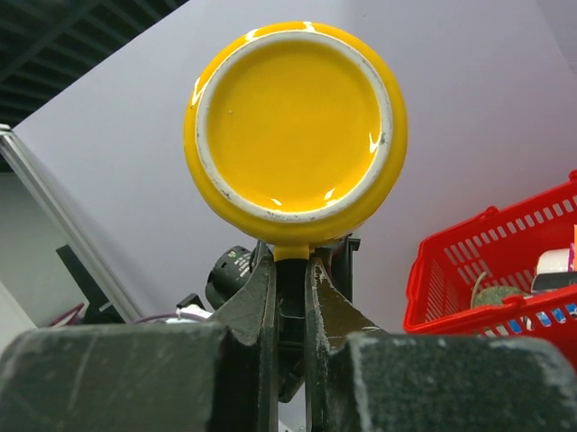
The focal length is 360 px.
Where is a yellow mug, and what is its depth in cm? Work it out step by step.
Location: (295, 121)
Endpoints: (227, 221), (364, 43)
Span in pixels = sqrt((364 - 227)**2 + (221 - 43)**2) = 225 px
Physical span ~ 8.0 cm
Depth = focal length * physical span / span in pixels = 360 * 8.0 / 225 = 12.8 cm
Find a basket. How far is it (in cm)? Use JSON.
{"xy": [501, 243], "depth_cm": 67.7}
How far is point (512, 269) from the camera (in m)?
0.683
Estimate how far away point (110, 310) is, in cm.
102.8
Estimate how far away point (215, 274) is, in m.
0.335
